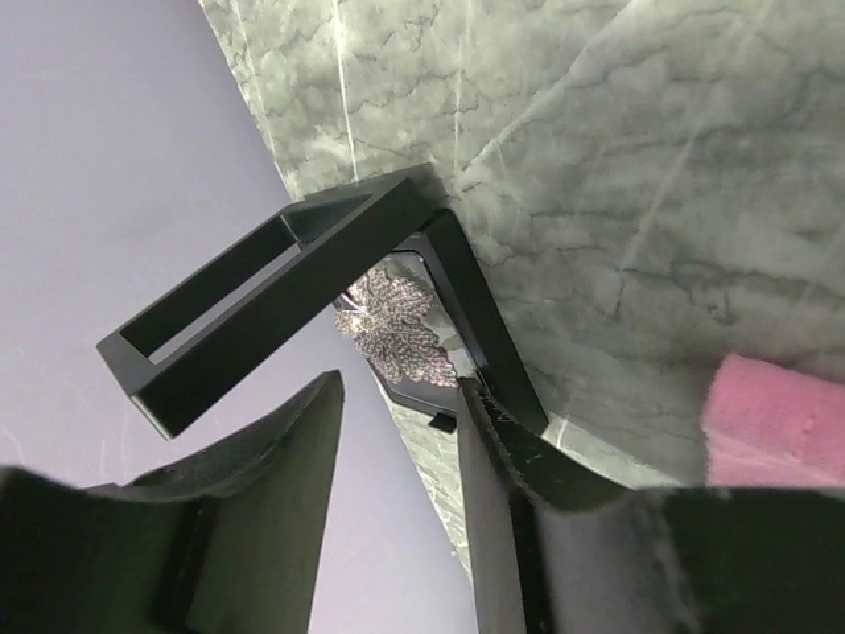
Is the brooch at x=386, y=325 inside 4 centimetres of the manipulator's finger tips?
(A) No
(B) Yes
(B)
